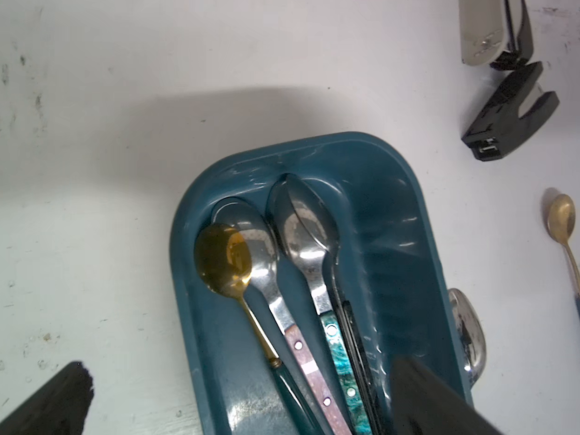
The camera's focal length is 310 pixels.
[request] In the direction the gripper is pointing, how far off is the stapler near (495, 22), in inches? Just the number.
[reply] 10.7
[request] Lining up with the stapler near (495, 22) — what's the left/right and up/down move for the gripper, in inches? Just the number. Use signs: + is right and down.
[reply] (9.4, -3.7)
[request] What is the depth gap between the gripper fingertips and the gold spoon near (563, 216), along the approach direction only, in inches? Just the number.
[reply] 8.6
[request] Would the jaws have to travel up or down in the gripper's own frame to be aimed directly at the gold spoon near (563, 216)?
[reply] down
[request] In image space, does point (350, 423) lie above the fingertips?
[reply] no
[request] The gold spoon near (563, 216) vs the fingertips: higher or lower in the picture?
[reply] higher
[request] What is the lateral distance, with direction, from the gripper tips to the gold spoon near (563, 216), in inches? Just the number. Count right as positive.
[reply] 13.0
